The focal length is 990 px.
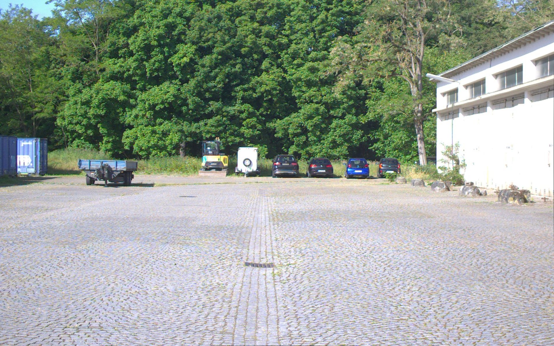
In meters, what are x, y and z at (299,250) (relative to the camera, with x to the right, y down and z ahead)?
(0.42, 1.38, 17.05)

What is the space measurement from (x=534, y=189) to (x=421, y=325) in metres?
27.7

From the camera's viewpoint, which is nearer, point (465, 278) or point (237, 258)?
point (465, 278)

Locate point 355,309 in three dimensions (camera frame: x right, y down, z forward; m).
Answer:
(0.82, 1.43, 10.16)

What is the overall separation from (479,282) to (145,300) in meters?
4.06

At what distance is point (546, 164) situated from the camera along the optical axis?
34.5m

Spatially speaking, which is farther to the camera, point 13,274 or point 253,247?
point 253,247

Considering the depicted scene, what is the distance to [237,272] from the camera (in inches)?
544

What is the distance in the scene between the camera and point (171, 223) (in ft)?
75.2

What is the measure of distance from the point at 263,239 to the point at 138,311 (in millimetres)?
9556

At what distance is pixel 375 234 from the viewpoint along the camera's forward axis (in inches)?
762

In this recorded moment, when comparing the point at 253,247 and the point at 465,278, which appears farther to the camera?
the point at 253,247

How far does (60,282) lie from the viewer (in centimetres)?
1212

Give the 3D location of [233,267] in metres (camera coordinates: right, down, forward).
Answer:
(-0.61, 1.43, 14.54)

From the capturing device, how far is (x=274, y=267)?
14944mm

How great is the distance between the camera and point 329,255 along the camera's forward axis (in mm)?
15888

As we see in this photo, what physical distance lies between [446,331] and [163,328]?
256 centimetres

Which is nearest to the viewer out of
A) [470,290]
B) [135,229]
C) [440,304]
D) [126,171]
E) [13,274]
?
[440,304]

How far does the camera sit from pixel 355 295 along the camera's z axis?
11110mm

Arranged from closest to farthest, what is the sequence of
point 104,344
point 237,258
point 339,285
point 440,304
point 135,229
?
point 104,344
point 440,304
point 339,285
point 237,258
point 135,229

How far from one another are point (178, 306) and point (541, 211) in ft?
56.6

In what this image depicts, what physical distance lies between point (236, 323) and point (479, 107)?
38.1 m

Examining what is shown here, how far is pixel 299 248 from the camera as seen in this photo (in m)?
17.2
